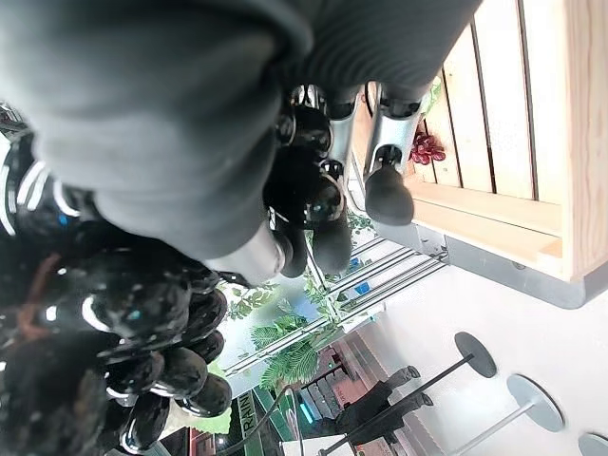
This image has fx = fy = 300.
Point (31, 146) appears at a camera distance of 71 mm.
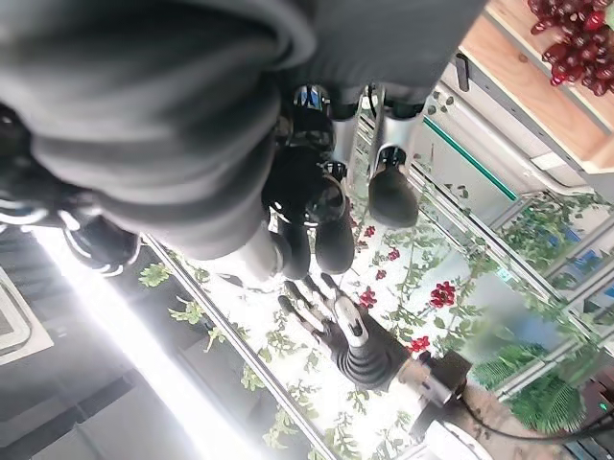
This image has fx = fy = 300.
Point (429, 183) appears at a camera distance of 1102 mm.
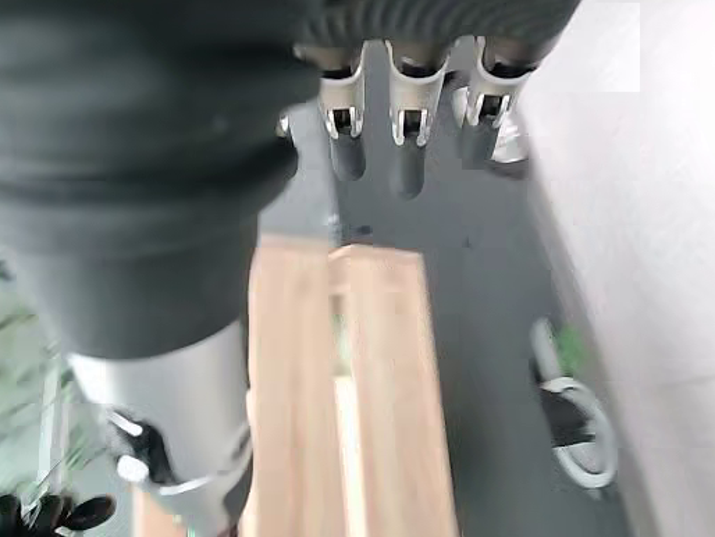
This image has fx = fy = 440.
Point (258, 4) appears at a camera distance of 48 mm.
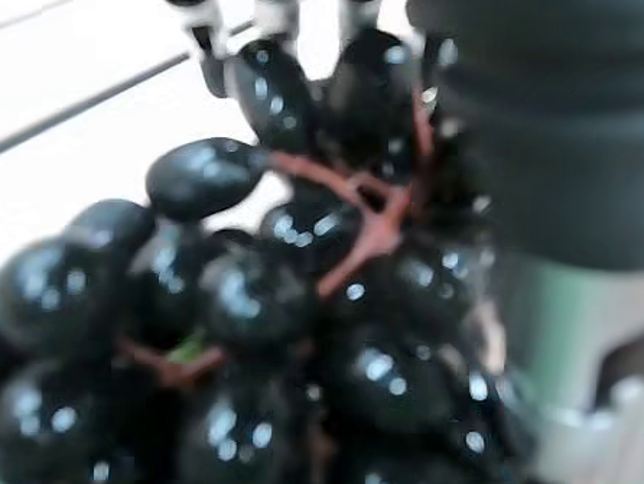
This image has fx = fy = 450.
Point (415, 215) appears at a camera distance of 97 mm.
